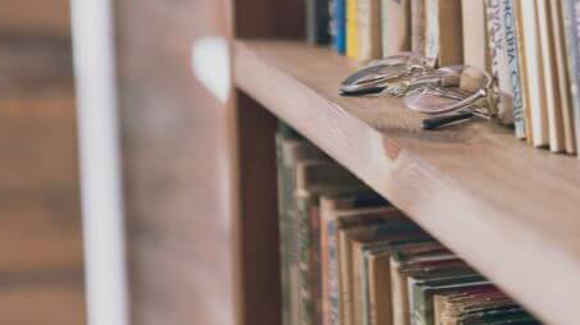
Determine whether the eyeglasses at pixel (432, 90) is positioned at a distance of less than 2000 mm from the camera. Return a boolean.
true
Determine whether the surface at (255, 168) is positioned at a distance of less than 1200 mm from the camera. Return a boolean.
false
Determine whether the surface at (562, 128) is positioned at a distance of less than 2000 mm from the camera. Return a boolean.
true
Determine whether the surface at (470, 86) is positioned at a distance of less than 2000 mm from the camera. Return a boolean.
true
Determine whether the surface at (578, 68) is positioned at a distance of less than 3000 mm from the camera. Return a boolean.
true
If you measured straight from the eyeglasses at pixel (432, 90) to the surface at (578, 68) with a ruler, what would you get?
I'd say 0.163 m.
